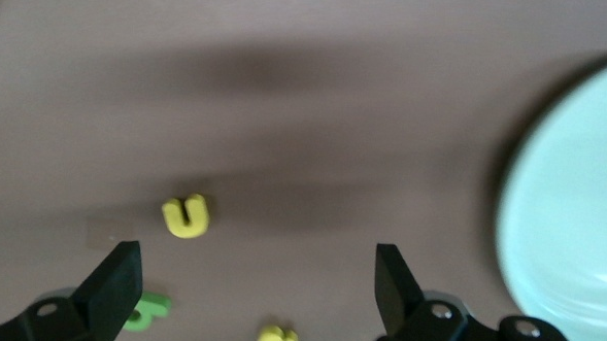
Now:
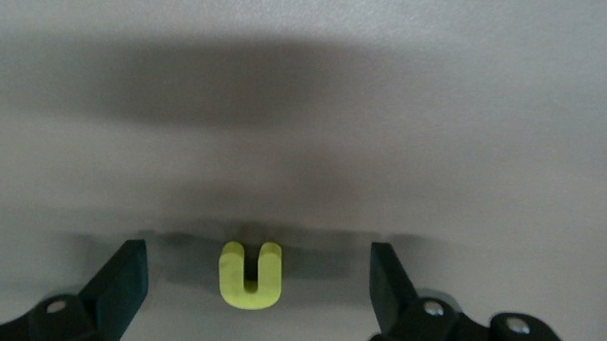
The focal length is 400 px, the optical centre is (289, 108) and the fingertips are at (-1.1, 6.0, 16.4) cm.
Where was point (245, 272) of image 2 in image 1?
[182, 214]
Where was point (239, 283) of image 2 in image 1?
[179, 222]
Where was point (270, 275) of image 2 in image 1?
[197, 213]
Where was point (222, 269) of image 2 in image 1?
[166, 215]
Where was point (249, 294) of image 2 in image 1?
[187, 227]
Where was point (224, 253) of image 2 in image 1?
[166, 205]
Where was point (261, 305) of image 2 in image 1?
[196, 233]
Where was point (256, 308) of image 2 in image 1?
[193, 236]
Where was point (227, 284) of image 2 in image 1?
[171, 223]
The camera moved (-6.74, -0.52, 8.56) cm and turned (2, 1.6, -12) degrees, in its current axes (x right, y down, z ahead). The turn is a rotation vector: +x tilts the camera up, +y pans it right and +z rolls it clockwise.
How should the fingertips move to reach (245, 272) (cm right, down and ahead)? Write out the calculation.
Match in image 1: (182, 214)
Lens distortion: small
With the camera's turn undone = (182, 214) rotated by (-2, -1.6, 12) degrees = (147, 204)
Parallax in x = 147 − 245 = -98 px
Pixels from centre = 147 − 289 = -142 px
Depth = (focal length × move right − pixels from centre × move ahead) ÷ parallax = (400 × (-6.74) − (-142) × 8.56) ÷ (-98) = (-2696 − (-1215.52)) ÷ (-98) = -1480.48 ÷ (-98) = 15.1 cm
Right of the camera = (x − centre x) × depth ÷ focal length = (245 − 289) × 15.1 ÷ 400 = -1.7 cm
Down from the camera = (y − centre y) × depth ÷ focal length = (272 − 108) × 15.1 ÷ 400 = 6.2 cm
Offset = (right, down, depth) − fingertips = (-1.7, 6.2, 15.1) − (-1.1, 6.0, 16.4) = (-0.6, 0.2, -1.3) cm
Between the fingers? yes
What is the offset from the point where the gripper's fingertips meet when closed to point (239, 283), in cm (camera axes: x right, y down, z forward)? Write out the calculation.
Match in image 1: (179, 222)
Lens distortion: small
With the camera's turn undone = (179, 222) rotated by (-2, -1.6, 12) degrees = (143, 211)
Parallax in x = 143 − 239 = -96 px
Pixels from centre = 143 − 289 = -146 px
Depth = (focal length × move right − pixels from centre × move ahead) ÷ parallax = (400 × (-6.74) − (-146) × 8.56) ÷ (-96) = (-2696 − (-1249.76)) ÷ (-96) = -1446.24 ÷ (-96) = 15.1 cm
Right of the camera = (x − centre x) × depth ÷ focal length = (239 − 289) × 15.1 ÷ 400 = -1.9 cm
Down from the camera = (y − centre y) × depth ÷ focal length = (283 − 108) × 15.1 ÷ 400 = 6.6 cm
Offset = (right, down, depth) − fingertips = (-1.9, 6.6, 15.1) − (-1.1, 6.0, 16.4) = (-0.8, 0.6, -1.3) cm
Between the fingers? yes
